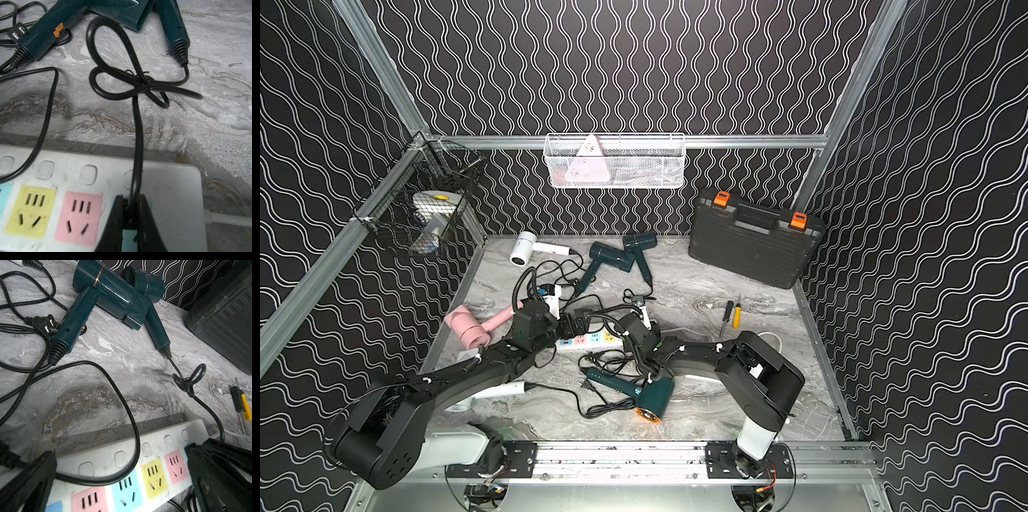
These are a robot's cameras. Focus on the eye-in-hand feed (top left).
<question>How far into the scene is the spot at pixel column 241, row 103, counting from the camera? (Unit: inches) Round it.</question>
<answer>The depth is 7 inches.</answer>
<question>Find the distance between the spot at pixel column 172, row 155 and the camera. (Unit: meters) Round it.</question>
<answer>Roughly 0.16 meters.</answer>
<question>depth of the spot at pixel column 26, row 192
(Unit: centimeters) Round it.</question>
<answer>12 centimeters from the camera.</answer>
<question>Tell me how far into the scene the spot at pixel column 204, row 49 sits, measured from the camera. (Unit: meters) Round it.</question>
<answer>Somewhere near 0.22 meters.</answer>
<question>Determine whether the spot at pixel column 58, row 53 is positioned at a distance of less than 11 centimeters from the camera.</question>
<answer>no</answer>
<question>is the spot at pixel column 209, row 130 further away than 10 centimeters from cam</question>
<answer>yes</answer>
